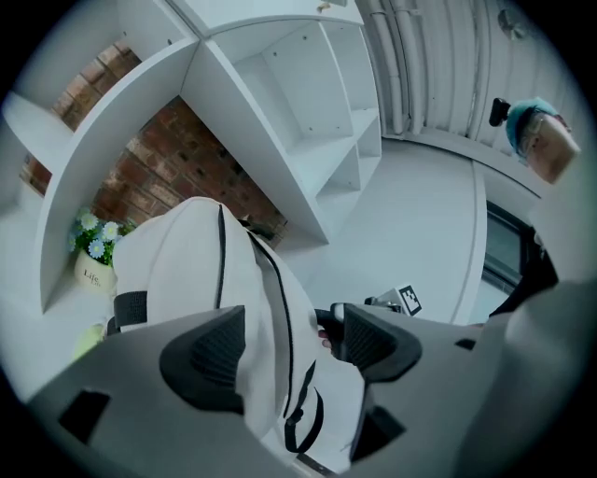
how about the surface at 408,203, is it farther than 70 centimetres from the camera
Yes
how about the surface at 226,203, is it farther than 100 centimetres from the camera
No
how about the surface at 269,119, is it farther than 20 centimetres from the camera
Yes
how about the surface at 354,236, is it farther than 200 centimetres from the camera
No
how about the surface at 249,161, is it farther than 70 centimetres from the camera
No
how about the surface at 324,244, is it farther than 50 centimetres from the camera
Yes
